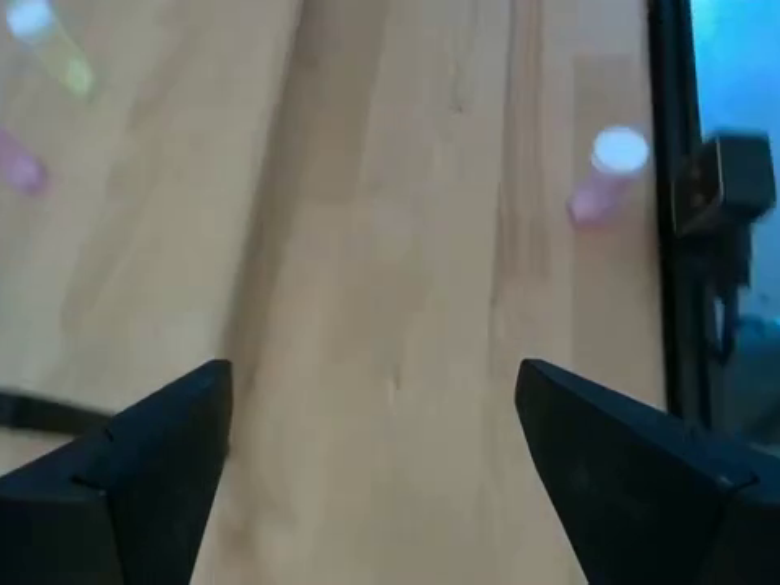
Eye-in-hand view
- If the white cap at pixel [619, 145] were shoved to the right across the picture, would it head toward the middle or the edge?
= the edge
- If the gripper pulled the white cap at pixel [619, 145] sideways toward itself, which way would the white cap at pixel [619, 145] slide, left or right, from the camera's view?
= left
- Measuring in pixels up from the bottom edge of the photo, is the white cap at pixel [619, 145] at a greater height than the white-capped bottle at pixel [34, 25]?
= no
